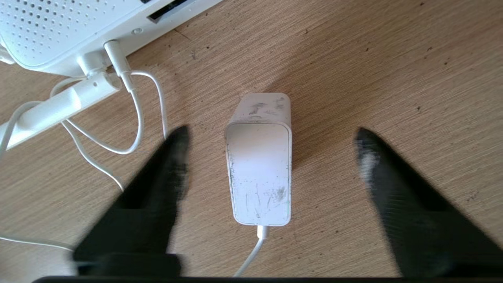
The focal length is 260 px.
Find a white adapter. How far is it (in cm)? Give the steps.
Pixel: (259, 131)
Edges: (227, 159), (291, 159)
Apparent span = 291 - 227 = 64 px
Actual span ~ 2.9 cm
Distance from the camera = focal length * actual span / apparent span = 260 * 2.9 / 64 = 11.8 cm
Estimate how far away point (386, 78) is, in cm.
16.0
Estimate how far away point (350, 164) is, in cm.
16.9
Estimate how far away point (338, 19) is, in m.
0.158
